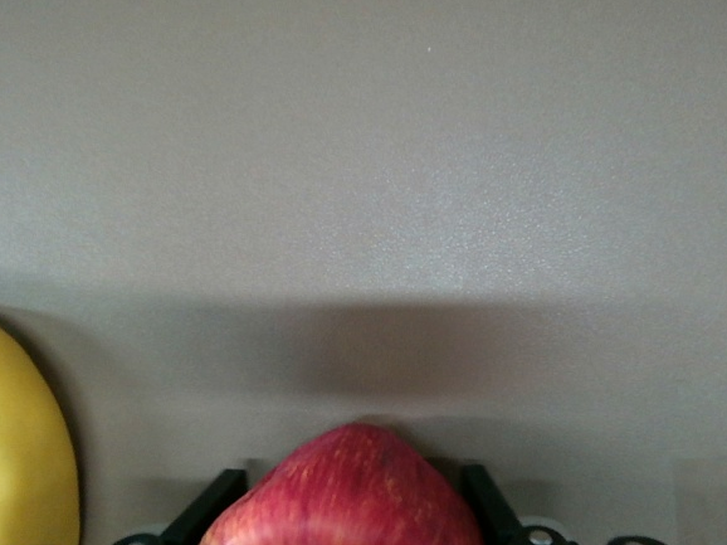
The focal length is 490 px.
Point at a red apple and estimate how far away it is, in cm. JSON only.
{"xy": [355, 517], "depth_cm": 10.2}
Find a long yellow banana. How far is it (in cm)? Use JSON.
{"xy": [28, 467], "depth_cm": 14.1}
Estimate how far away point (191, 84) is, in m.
0.157
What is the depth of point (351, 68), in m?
0.153
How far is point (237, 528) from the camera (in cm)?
10.7
